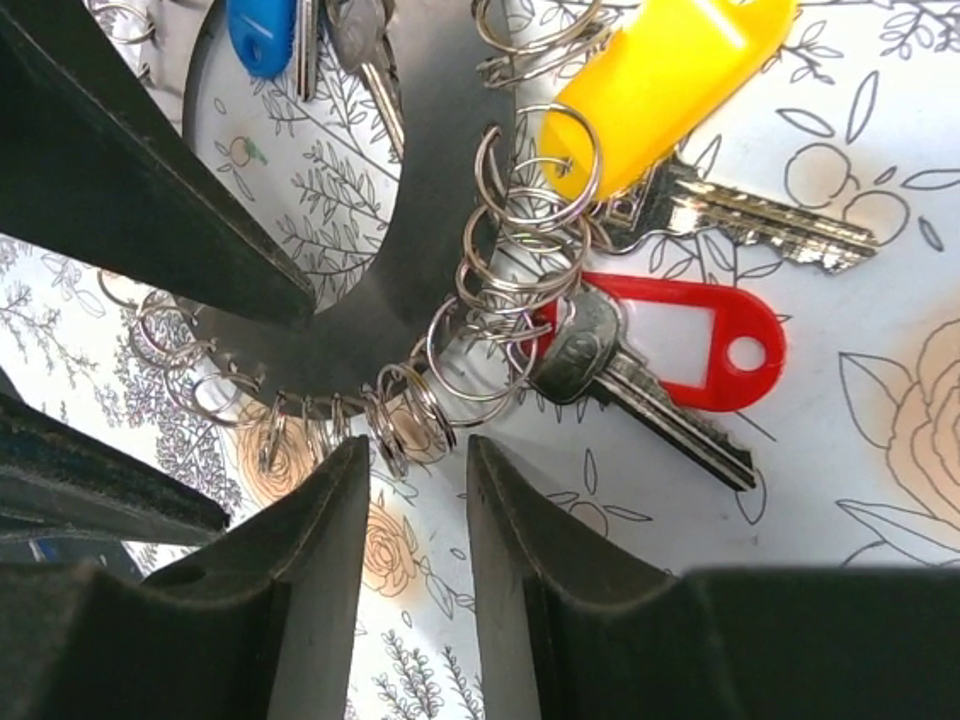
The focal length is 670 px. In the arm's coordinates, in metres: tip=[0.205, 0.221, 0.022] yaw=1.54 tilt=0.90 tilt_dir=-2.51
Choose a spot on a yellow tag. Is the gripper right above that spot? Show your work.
Yellow tag: pixel (691, 46)
Spot straight below the gripper: (416, 450)
Gap right in the picture: about 0.053 m
Gap up in the picture: about 0.077 m
Picture right, in the arm's axes = (cos(yaw), sin(yaw)) = (cos(1.54), sin(1.54)) = (0.031, 1.000)
Picture up, in the arm's axes = (-sin(yaw), cos(yaw)) = (-1.000, 0.031)
Move = gap right * picture right + gap up * picture up = 0.053 * (0.031, 1.000) + 0.077 * (-1.000, 0.031) = (-0.075, 0.055) m
Goal = tip + move = (0.205, 0.221) + (-0.075, 0.055) = (0.130, 0.276) m
Distance to move = sqrt((-0.075)^2 + 0.055^2) = 0.093 m
Lined up (within 0.02 m)? 0.093 >= 0.02, so no
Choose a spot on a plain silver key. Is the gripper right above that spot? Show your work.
Plain silver key: pixel (356, 16)
Spot straight below the gripper: (416, 450)
Gap right in the picture: about -0.019 m
Gap up in the picture: about 0.093 m
Picture right, in the arm's axes = (cos(yaw), sin(yaw)) = (cos(1.54), sin(1.54)) = (0.031, 1.000)
Picture up, in the arm's axes = (-sin(yaw), cos(yaw)) = (-1.000, 0.031)
Move = gap right * picture right + gap up * picture up = -0.019 * (0.031, 1.000) + 0.093 * (-1.000, 0.031) = (-0.094, -0.016) m
Goal = tip + move = (0.205, 0.221) + (-0.094, -0.016) = (0.111, 0.205) m
Distance to move = sqrt((-0.094)^2 + (-0.016)^2) = 0.095 m
Lined up (within 0.02 m)? 0.095 >= 0.02, so no
